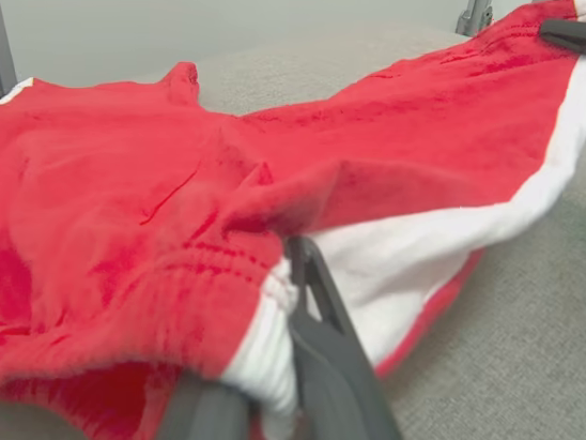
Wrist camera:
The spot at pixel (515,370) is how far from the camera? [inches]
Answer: 8.0 in.
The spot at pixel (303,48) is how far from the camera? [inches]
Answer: 19.2 in.
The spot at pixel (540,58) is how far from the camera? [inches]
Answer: 10.3 in.
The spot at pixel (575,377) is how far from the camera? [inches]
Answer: 8.1 in.
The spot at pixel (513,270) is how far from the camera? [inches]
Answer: 9.8 in.
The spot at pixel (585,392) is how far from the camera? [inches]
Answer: 7.9 in.
